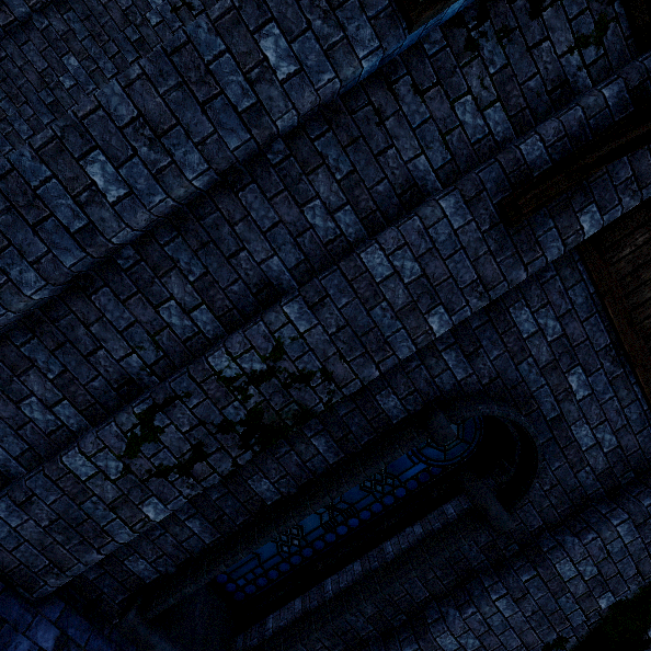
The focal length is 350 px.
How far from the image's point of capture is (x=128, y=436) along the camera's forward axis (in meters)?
2.95

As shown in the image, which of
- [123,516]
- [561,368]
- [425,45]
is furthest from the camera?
[561,368]

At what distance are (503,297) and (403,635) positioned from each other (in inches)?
152

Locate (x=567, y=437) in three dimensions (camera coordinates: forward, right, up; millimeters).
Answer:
(3695, 2545, -1179)

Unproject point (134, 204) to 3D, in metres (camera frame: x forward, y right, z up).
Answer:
(2.54, -1.39, 0.88)

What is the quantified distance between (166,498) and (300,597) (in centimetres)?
211

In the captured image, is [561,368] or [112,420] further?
[561,368]

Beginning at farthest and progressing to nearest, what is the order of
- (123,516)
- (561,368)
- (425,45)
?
(561,368) → (123,516) → (425,45)

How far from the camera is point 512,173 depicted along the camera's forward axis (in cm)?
273

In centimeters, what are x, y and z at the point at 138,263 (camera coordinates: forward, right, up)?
(291, -155, 52)

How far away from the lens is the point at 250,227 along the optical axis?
115 inches

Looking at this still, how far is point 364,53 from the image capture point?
8.02 ft

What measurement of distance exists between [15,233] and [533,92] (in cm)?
416

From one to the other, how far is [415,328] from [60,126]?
2.97 meters

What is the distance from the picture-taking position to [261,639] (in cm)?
388

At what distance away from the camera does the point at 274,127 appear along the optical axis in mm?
2530

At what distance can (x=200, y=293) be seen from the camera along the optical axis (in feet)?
9.88

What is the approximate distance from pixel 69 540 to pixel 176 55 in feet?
13.1

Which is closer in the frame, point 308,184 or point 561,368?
point 308,184

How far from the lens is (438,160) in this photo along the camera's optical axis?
9.63 ft

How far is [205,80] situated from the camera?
240cm

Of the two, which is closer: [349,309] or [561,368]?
[349,309]

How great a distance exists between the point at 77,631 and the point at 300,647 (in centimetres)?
216
